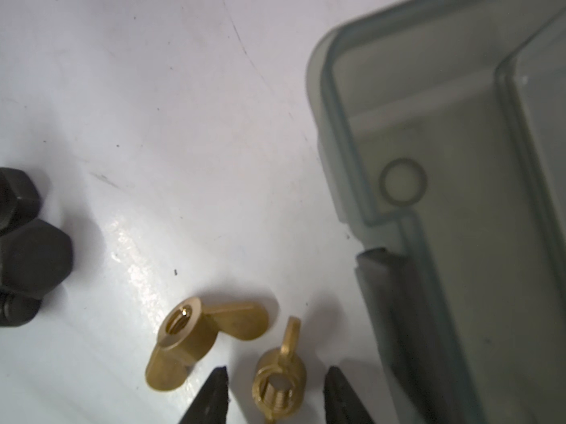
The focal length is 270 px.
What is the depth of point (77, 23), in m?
0.104
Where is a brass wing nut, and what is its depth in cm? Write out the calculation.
Position in the image: (190, 327)
Endpoints: (147, 365), (247, 302)
Span in pixels = √((247 - 147)² + (365 - 302)²) = 118 px
Physical span ≈ 3.8 cm
Depth = focal length · physical span / span in pixels = 270 · 3.8 / 118 = 8.7 cm
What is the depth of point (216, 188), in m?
0.099
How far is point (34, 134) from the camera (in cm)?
10.6
